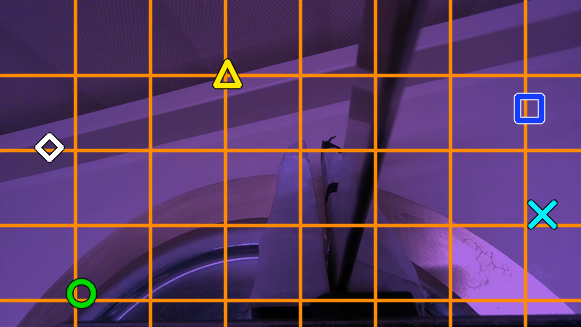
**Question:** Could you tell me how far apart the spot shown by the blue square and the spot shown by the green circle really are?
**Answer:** 237 mm.

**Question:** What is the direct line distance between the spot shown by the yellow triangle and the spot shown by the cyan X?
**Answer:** 171 mm.

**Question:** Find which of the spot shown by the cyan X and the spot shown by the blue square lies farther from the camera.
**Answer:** The spot shown by the blue square.

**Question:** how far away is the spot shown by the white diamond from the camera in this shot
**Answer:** 163 mm.

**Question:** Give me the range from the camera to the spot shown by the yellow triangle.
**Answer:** 173 mm.

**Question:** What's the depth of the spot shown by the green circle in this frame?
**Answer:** 138 mm.

